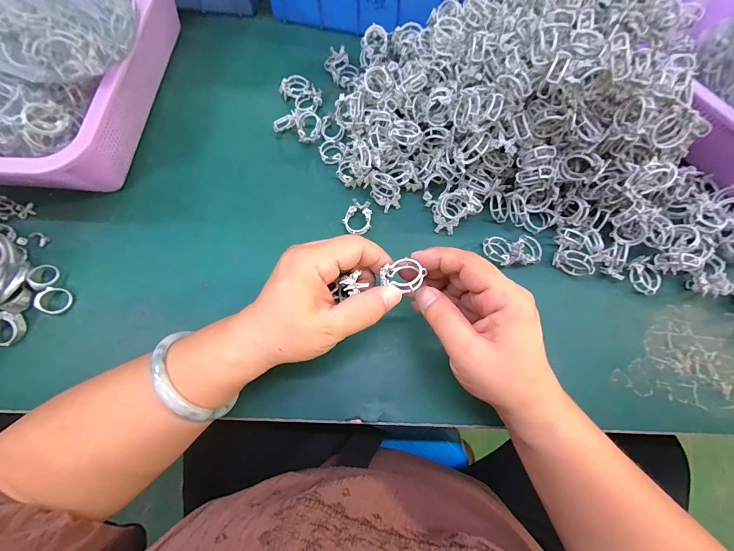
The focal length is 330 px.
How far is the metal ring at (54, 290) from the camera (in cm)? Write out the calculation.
Edge pixels: (32, 300), (74, 300)
Real size ≈ 3.6 cm
Apparent size = 74 - 32 = 42 px
Distance from the camera = focal length · real size / apparent size = 330 · 3.6 / 42 = 28.3 cm
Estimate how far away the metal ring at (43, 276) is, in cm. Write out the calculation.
Edge pixels: (26, 276), (60, 276)
Real size ≈ 3.0 cm
Apparent size = 60 - 26 = 34 px
Distance from the camera = focal length · real size / apparent size = 330 · 3.0 / 34 = 29.1 cm
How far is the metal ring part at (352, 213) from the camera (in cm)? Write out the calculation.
Edge pixels: (355, 198), (355, 234)
Real size ≈ 3.5 cm
Apparent size = 234 - 198 = 36 px
Distance from the camera = focal length · real size / apparent size = 330 · 3.5 / 36 = 32.1 cm
